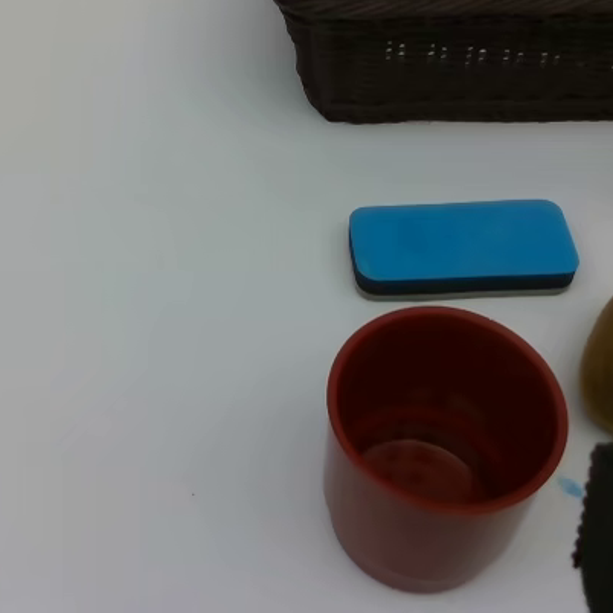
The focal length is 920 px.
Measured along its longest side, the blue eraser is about 11.4 cm.
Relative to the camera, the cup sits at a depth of 40.3 cm.
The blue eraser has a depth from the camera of 48.0 cm.
